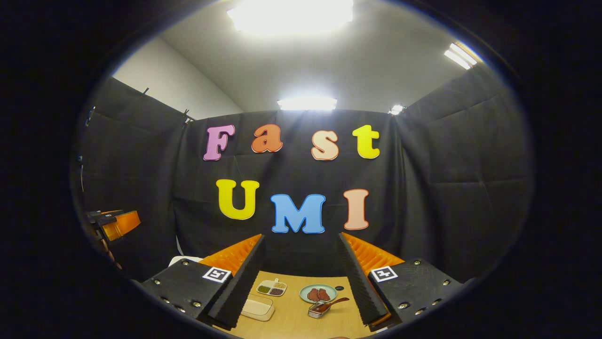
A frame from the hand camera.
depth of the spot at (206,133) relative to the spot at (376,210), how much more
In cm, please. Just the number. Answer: 14.5
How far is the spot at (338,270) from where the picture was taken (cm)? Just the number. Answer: 81.4
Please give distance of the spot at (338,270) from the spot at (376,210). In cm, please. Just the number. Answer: 54.9
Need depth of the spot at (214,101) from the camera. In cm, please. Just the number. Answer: 209.2
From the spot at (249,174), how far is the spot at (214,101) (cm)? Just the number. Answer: 221.5
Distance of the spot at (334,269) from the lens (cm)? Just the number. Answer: 81.9
